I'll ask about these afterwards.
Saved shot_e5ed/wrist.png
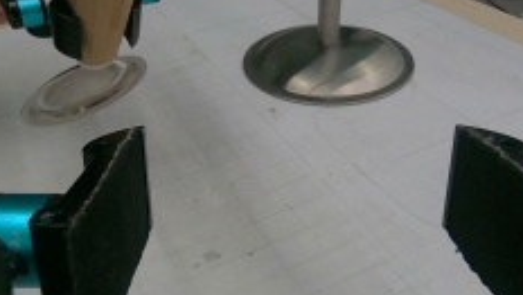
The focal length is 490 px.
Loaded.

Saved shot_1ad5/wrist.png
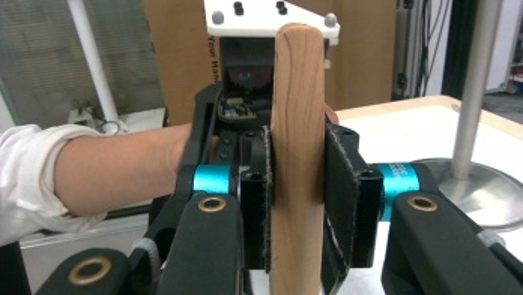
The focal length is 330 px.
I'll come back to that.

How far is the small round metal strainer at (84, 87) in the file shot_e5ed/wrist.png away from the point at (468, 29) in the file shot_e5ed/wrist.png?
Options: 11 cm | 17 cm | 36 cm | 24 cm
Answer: 36 cm
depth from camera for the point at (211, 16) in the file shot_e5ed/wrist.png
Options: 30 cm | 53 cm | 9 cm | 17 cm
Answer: 53 cm
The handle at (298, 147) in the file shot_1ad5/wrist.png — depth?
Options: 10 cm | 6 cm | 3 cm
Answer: 10 cm
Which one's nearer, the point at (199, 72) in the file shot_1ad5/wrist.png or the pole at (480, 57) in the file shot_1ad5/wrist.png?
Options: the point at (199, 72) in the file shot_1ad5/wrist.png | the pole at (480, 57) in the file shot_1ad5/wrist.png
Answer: the pole at (480, 57) in the file shot_1ad5/wrist.png
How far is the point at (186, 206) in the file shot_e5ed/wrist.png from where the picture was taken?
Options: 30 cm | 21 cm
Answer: 30 cm
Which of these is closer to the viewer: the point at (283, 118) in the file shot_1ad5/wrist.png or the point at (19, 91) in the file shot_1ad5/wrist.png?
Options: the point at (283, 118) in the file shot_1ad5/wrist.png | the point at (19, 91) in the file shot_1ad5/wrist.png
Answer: the point at (283, 118) in the file shot_1ad5/wrist.png
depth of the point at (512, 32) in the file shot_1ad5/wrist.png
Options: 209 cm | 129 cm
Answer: 209 cm
